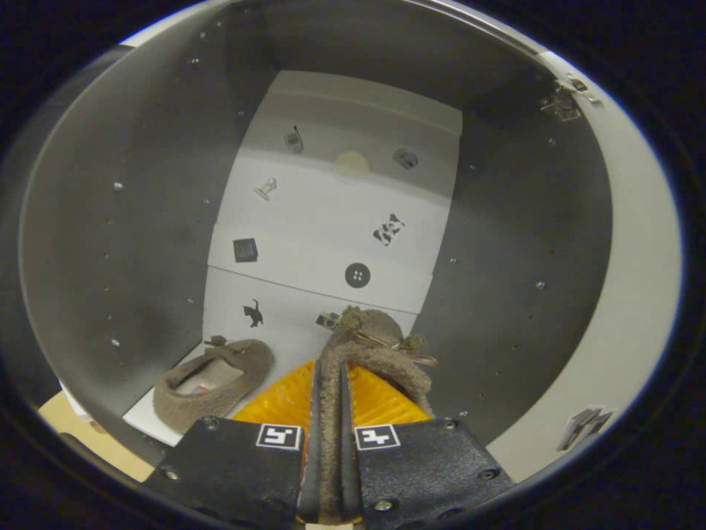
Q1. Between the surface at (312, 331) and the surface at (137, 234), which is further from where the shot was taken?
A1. The surface at (312, 331)

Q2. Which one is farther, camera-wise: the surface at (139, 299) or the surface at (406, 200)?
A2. The surface at (406, 200)

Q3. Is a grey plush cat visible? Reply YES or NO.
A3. NO

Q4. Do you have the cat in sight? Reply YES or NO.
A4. YES

